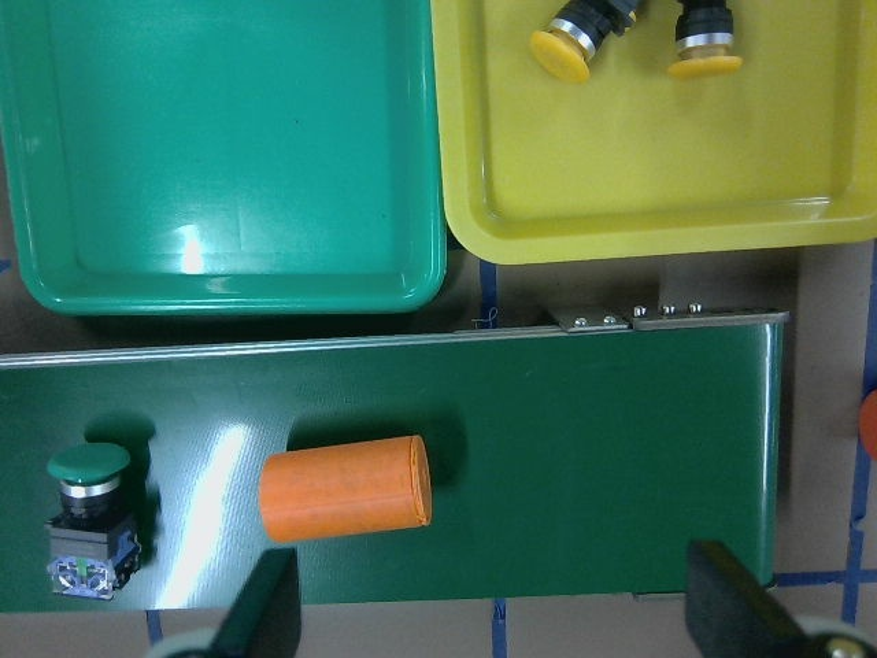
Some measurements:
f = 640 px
> Measured against the green button seen at (87, 465), does the yellow button seen at (552, 51) sit left or right in the frame?
right
> The yellow button seen at (552, 51) doesn't move. Which direction in the frame, up or down, does the green button seen at (87, 465) have to travel to reach it?
up
